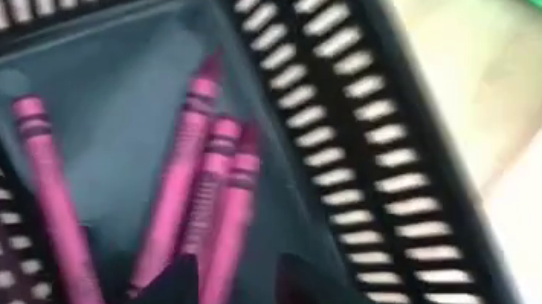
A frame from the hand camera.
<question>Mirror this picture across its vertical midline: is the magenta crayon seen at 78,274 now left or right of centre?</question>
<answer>right</answer>
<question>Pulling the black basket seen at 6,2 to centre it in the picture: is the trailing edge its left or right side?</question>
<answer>left</answer>
